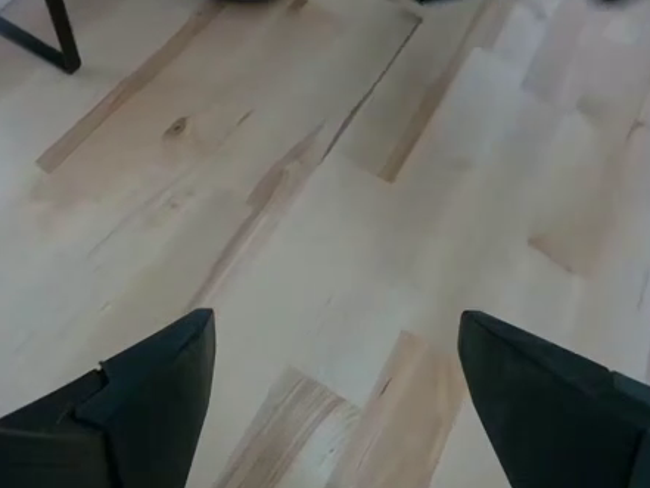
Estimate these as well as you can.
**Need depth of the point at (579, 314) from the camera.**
~29.4 centimeters

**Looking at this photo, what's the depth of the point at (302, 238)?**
~27.3 centimeters

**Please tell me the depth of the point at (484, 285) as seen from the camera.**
~28.8 centimeters

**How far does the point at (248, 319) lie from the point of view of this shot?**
~24.5 centimeters

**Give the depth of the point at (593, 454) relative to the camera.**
~6.8 centimeters

